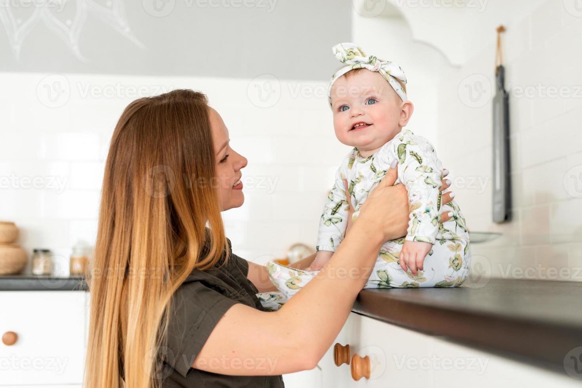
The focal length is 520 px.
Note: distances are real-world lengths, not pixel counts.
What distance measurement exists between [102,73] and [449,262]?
168 centimetres

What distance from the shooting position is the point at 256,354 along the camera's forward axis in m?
0.69

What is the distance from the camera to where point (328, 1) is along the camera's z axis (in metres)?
2.15

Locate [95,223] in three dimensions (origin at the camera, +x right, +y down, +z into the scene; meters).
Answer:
(-0.76, 0.12, 2.02)

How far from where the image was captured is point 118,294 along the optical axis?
80 cm

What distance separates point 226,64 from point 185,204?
4.55ft

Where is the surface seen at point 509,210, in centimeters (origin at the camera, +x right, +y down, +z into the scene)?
(65, 5, 155)

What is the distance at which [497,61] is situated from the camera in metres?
1.65

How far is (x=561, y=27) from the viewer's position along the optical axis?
1.33 metres

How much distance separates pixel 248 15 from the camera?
2.13 meters

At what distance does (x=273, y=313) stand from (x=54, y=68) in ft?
5.77

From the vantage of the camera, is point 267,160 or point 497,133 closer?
point 497,133

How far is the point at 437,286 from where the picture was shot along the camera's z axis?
899 millimetres

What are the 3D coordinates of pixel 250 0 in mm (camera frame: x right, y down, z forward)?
(-168, -794, 2135)

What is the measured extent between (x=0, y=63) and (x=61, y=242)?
29.5 inches

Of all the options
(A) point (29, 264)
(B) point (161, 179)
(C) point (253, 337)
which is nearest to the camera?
(C) point (253, 337)

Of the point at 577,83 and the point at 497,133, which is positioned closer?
the point at 577,83

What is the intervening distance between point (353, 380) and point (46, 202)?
1607 mm

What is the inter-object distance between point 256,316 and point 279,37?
5.37ft

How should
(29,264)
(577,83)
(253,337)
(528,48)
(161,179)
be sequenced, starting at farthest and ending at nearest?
(29,264)
(528,48)
(577,83)
(161,179)
(253,337)

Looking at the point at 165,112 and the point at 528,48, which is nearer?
the point at 165,112

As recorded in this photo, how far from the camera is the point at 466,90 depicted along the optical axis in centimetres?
187

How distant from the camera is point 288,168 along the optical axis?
2102mm
